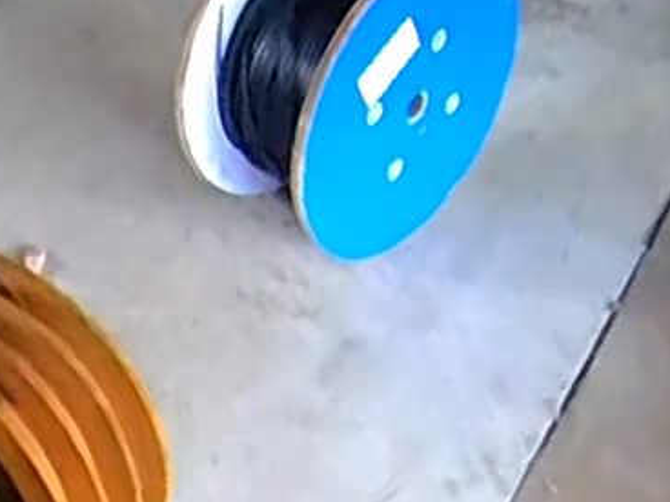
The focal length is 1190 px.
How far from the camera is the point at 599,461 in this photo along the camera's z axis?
129.3 centimetres

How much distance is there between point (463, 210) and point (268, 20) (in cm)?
39.6

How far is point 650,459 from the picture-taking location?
1271mm

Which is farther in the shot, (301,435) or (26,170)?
(26,170)

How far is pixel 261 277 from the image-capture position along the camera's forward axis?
1.507 m

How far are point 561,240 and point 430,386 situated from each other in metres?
0.370

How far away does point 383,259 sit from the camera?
1.526 metres

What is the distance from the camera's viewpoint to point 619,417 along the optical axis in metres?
1.314

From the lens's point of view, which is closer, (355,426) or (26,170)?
(355,426)

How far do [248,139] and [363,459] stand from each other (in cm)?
42.7

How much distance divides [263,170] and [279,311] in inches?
7.15

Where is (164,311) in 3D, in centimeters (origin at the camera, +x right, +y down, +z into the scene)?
(-20.7, 7.4, 144.2)

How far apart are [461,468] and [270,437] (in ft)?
0.678

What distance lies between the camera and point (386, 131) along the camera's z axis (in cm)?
146.0

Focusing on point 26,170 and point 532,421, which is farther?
point 26,170

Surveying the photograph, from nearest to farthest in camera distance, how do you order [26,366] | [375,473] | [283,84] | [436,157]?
[26,366] → [375,473] → [283,84] → [436,157]

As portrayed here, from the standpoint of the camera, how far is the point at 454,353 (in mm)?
1422

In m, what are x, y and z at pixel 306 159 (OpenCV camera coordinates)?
(-0.032, -0.105, 1.355)

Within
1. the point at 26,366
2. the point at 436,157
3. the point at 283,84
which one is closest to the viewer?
the point at 26,366

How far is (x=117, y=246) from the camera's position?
1556mm

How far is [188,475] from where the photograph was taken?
1.214 meters

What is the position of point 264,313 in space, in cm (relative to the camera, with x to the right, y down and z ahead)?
(-8.4, 7.5, 143.2)

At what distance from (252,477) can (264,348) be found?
0.630 ft
